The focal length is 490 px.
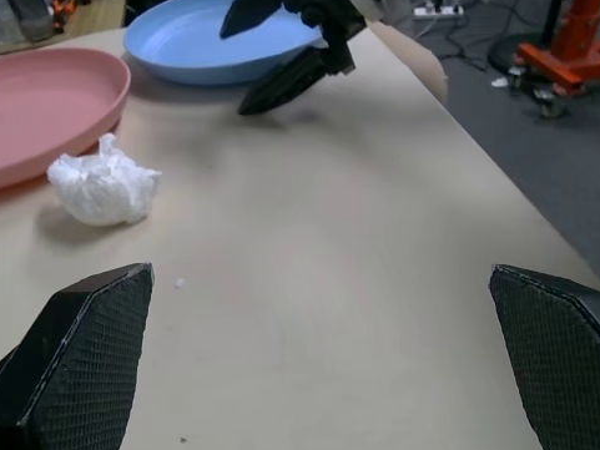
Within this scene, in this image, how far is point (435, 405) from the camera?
0.610ft

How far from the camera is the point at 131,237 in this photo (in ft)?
0.91

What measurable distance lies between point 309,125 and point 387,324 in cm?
18.0

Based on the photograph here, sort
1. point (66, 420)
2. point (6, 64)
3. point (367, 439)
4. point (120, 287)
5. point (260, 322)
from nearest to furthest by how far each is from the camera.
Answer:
1. point (66, 420)
2. point (120, 287)
3. point (367, 439)
4. point (260, 322)
5. point (6, 64)

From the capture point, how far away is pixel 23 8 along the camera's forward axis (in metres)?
0.98

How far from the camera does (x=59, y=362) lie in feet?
0.20

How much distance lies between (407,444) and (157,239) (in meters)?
0.17

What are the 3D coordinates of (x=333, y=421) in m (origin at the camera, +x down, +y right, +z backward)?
(0.074, 0.013, -0.185)

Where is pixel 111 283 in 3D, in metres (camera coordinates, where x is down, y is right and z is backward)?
(0.010, -0.032, -0.082)

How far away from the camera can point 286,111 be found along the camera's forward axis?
1.208ft

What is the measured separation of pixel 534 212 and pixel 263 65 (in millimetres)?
227

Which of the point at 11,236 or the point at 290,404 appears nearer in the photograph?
the point at 290,404

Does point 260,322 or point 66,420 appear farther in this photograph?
point 260,322

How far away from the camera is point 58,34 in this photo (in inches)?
41.13

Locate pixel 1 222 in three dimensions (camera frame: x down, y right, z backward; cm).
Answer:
(-0.2, -18.6, -29.6)

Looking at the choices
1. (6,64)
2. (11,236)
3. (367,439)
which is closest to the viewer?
(367,439)

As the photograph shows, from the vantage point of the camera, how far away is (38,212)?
11.84 inches

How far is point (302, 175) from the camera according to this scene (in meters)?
0.31

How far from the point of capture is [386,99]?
370 mm

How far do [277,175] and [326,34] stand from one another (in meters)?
0.11

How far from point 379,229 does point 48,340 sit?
0.21 metres

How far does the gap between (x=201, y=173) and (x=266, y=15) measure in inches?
4.82

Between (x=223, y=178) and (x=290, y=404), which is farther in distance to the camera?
(x=223, y=178)
